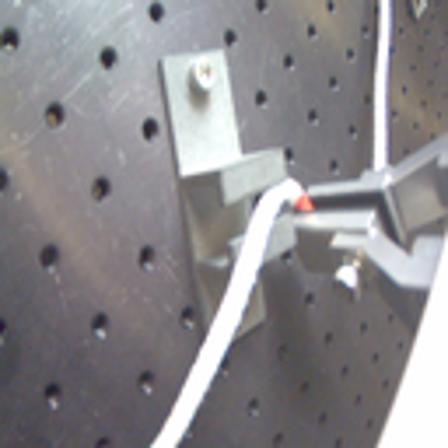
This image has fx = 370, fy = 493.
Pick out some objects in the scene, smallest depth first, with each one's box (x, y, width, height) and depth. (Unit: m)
- gray metal bracket: [161, 52, 133, 284], 0.115 m
- silver screw: [189, 56, 28, 38], 0.134 m

